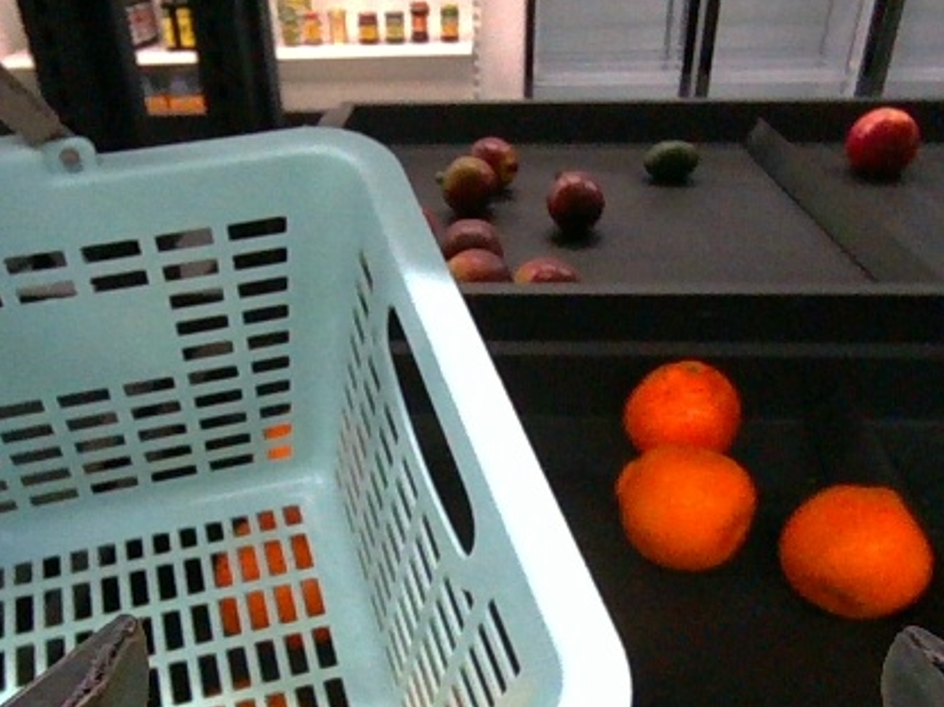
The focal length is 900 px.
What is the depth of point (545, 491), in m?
0.26
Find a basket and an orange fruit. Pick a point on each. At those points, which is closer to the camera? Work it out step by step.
Basket: pixel (161, 419), depth ≈ 42.7 cm
Orange fruit: pixel (854, 550), depth ≈ 59.4 cm
Depths: 42.7 < 59.4
Answer: basket
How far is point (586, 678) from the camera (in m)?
0.22
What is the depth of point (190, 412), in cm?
43.0
